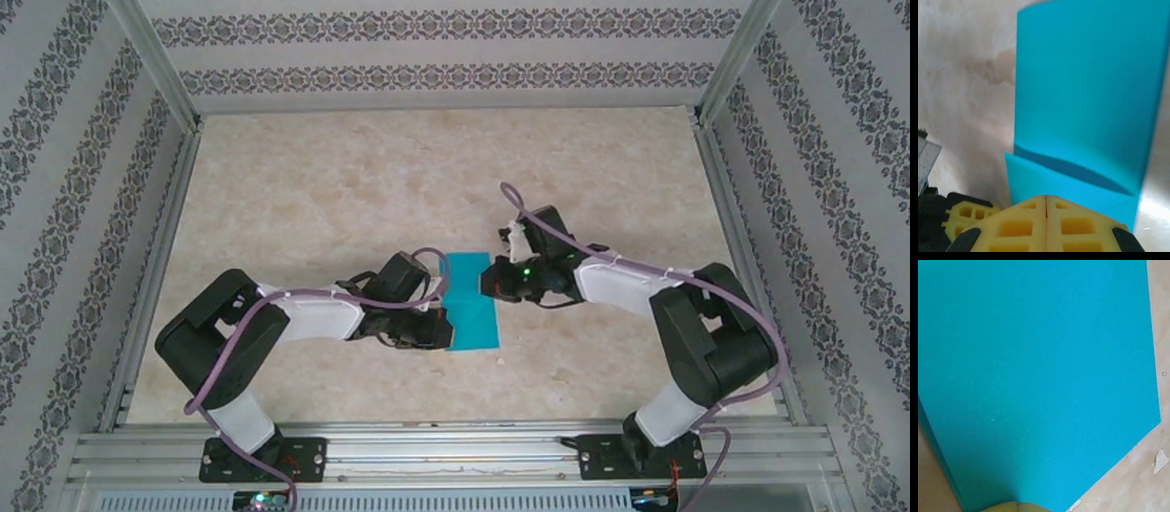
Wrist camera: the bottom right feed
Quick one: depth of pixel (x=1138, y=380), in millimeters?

The camera is 125 mm from pixel (x=1138, y=380).

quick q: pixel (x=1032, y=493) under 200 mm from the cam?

yes

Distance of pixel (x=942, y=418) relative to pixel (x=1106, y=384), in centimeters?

Looks like 6.2 cm.

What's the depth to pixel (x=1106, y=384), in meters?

The depth is 0.110 m.

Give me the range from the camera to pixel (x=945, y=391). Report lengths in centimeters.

6.8 cm, roughly.

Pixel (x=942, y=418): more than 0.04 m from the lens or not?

yes

